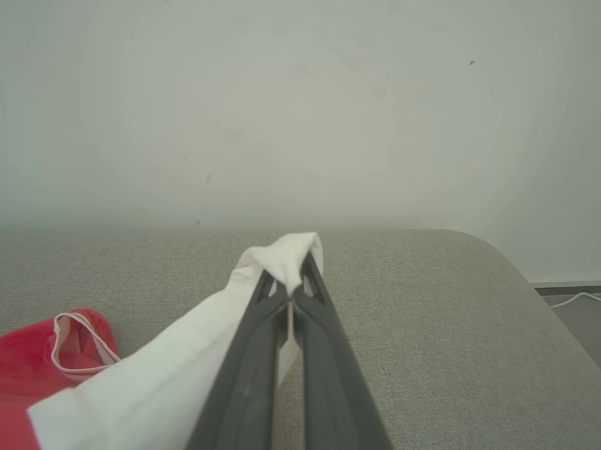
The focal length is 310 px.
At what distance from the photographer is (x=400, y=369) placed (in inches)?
10.76

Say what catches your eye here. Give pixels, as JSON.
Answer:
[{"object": "white sleeve", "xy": [163, 388]}]

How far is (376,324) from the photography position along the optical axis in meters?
0.31

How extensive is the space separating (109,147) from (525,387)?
58.5 cm

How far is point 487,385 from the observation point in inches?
10.69

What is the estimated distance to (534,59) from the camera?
0.42 meters

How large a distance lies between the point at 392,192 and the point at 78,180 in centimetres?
52.1

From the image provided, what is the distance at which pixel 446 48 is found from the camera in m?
0.41

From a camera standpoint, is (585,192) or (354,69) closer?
(354,69)

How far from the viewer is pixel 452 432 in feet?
0.78

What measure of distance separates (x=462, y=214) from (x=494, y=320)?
31.2 cm

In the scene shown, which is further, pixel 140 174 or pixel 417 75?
pixel 140 174

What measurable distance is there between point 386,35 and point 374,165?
0.19 m

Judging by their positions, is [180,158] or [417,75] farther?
[180,158]

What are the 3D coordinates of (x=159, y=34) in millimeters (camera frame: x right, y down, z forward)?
(-172, -233, 367)

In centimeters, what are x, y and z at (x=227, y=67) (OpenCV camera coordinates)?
(-9.5, -20.6, 39.8)

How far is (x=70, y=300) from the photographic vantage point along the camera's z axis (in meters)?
0.29

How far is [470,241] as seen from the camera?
45.7 cm
